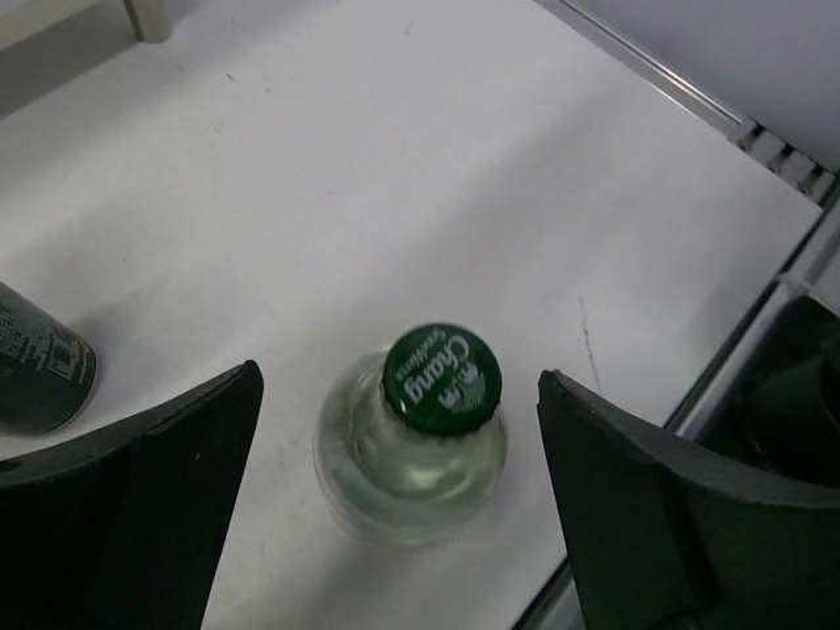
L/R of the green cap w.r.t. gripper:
right
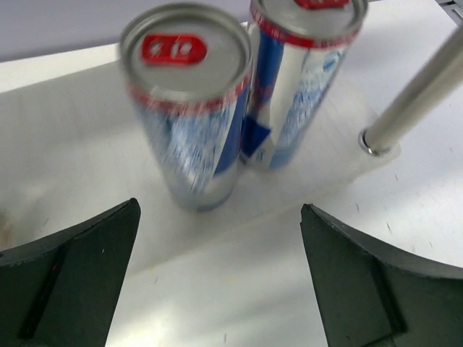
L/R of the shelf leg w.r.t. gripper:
right
